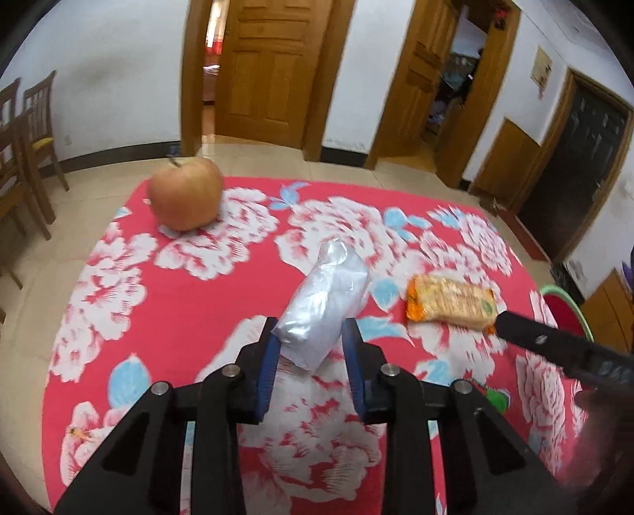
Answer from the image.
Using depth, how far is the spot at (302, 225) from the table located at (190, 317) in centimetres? Roughly 13.4 centimeters
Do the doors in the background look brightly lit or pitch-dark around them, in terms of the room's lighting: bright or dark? Bright
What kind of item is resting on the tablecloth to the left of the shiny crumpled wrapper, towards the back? Fruit
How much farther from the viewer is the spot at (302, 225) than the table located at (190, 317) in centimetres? Roughly 8.7 centimeters
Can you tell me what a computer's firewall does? A firewall monitors network traffic and blocks connections that its rules don't allow.
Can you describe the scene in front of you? I'm looking at a table covered with a red cloth patterned with white flowers and blue leaves, with a round fruit, a shiny silvery wrapper and a yellow packaged item on it. Behind it is a room with pale floor tiles, white walls, wooden doors and some wooden chairs on the left.
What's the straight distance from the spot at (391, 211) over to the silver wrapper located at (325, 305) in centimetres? Roughly 20.7 centimeters
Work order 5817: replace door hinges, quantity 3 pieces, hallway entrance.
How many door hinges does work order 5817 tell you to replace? The work order calls for 3 door hinges to be replaced.
